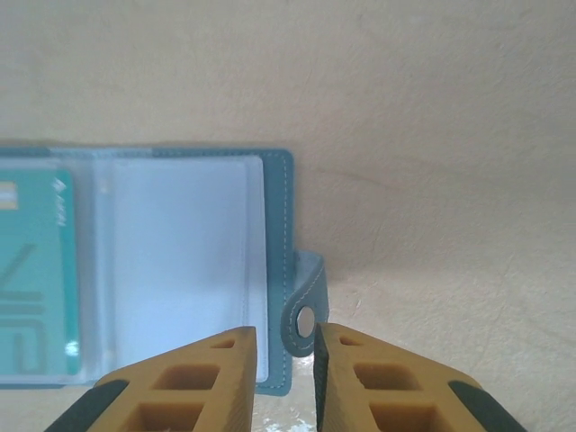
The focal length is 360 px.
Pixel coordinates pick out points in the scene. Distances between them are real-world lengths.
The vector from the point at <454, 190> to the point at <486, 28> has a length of 68mm.
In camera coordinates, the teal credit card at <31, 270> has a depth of 147mm.
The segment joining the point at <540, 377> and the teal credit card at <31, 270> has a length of 224mm.
